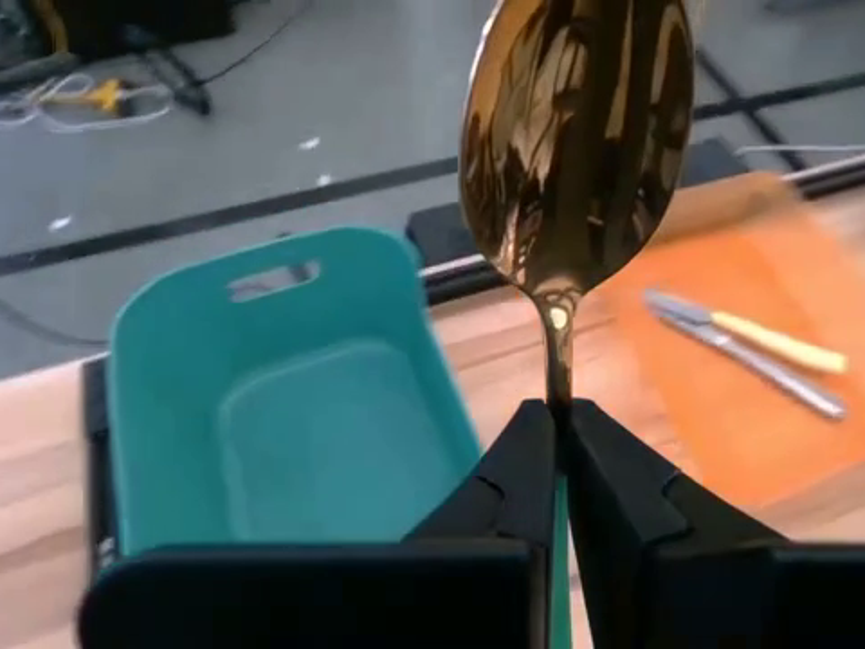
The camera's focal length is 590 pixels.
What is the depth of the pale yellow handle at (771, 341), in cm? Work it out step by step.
Real size ≈ 11.1 cm
Edges: (712, 320), (846, 368)
Size in the image = √((846 − 712)² + (368 − 320)²) = 142 px
Distance from the camera = focal length × real size / size in the image = 590 × 11.1 / 142 = 46.1 cm
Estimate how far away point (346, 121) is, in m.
1.896
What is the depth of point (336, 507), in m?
0.401
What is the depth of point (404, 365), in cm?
46.1
